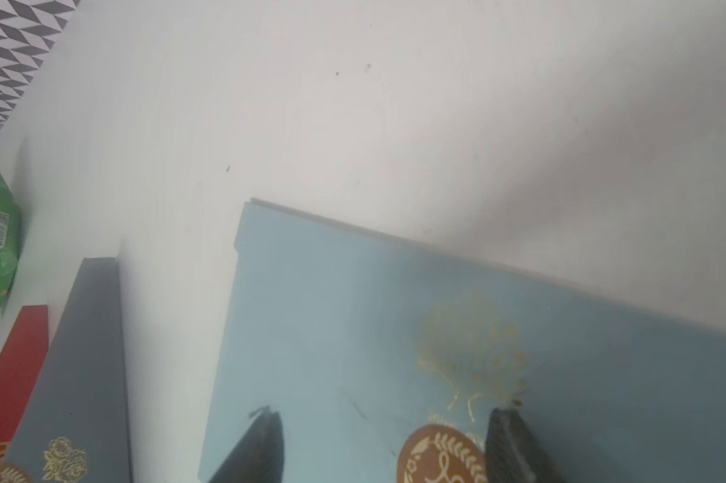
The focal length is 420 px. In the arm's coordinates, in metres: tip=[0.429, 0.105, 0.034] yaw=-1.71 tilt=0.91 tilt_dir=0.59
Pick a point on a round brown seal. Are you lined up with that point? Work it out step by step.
Round brown seal: pixel (444, 482)
Where the gripper would land if lowered straight down: (408, 412)
Gap right in the image ≈ 0.012 m
Gap up in the image ≈ -0.011 m
Image right, in the arm's axes = (cos(yaw), sin(yaw)) = (cos(-1.71), sin(-1.71)) = (-0.139, -0.990)
Image up, in the arm's axes = (-sin(yaw), cos(yaw)) = (0.990, -0.139)
Move = gap right * image right + gap up * image up = 0.012 * (-0.139, -0.990) + (-0.011) * (0.990, -0.139) = (-0.013, -0.010) m
New position = tip + move = (0.429, 0.105) + (-0.013, -0.010) = (0.416, 0.095) m
Distance to move = sqrt((-0.013)^2 + (-0.010)^2) = 0.016 m
Lined up (within 0.02 m)? 0.016 < 0.02, so yes
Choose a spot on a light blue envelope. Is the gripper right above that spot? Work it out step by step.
Light blue envelope: pixel (381, 320)
Where the gripper would land if lowered straight down: (408, 412)
Gap right in the image ≈ -0.009 m
Gap up in the image ≈ 0.021 m
Image right, in the arm's axes = (cos(yaw), sin(yaw)) = (cos(-1.71), sin(-1.71)) = (-0.139, -0.990)
Image up, in the arm's axes = (-sin(yaw), cos(yaw)) = (0.990, -0.139)
Move = gap right * image right + gap up * image up = -0.009 * (-0.139, -0.990) + 0.021 * (0.990, -0.139) = (0.022, 0.006) m
New position = tip + move = (0.429, 0.105) + (0.022, 0.006) = (0.451, 0.111) m
Distance to move = sqrt(0.022^2 + 0.006^2) = 0.023 m
Lined up (within 0.02 m)? 0.023 >= 0.02, so no
